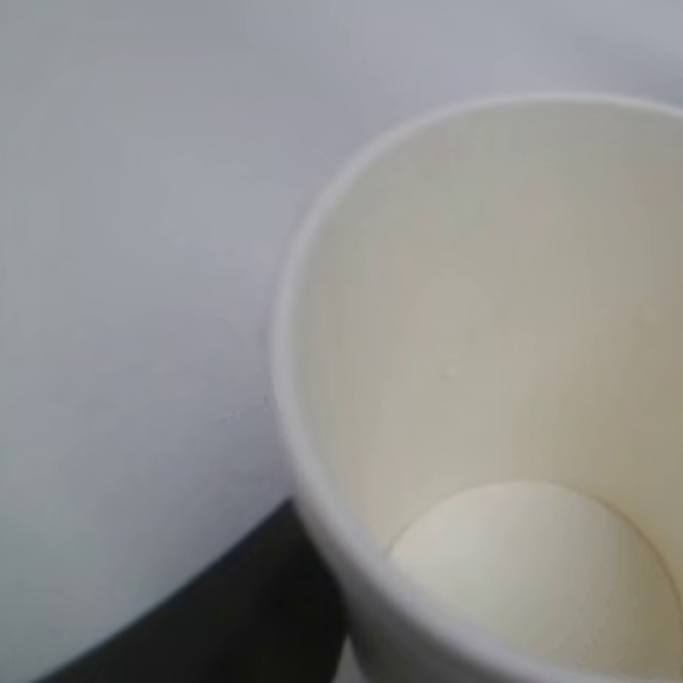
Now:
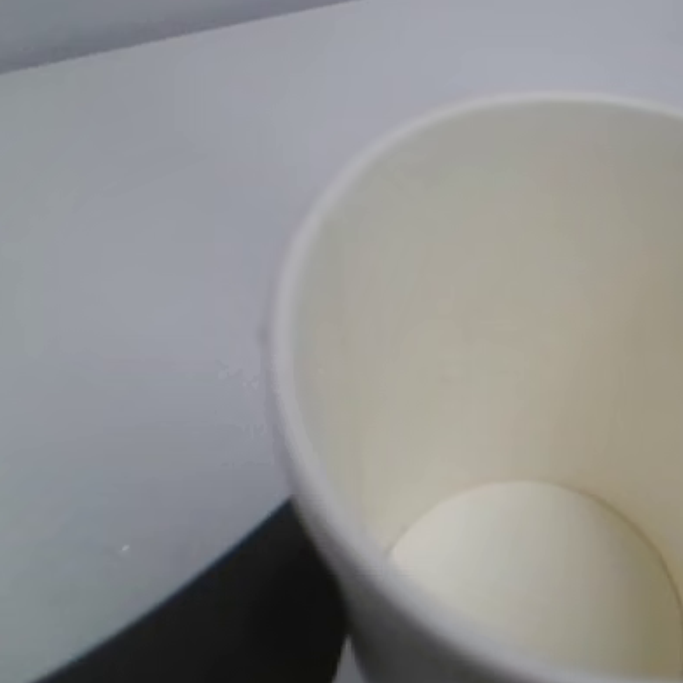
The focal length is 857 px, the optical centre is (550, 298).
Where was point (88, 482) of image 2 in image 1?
[158, 349]
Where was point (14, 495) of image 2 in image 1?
[83, 357]
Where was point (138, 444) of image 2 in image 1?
[209, 314]
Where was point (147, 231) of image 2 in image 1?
[210, 104]
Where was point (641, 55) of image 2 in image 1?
out of view
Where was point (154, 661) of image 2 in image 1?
on the gripper
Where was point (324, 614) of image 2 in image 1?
on the gripper
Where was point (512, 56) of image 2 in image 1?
out of view
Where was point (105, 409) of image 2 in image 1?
[174, 278]
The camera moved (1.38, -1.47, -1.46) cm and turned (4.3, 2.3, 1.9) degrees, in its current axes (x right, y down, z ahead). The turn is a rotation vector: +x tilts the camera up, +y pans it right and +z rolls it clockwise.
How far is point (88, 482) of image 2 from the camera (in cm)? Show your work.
Match in image 1: (158, 349)
Lens distortion: small
With the camera's turn undone = (158, 349) rotated by (-4.3, -2.3, -1.9) degrees = (115, 430)
Parallax in y = 430 - 482 = -52 px
Pixels from centre = 430 - 298 = 132 px
Depth = (focal length * move down - pixels from centre * move ahead) / parallax = (857 * (-1.47) - 132 * (-1.46)) / (-52) = (-1259.79 - (-192.72)) / (-52) = -1067.07 / (-52) = 20.5 cm
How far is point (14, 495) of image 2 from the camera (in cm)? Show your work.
Match in image 1: (83, 357)
Lens distortion: too large to triangulate
Depth ≈ 20.3 cm
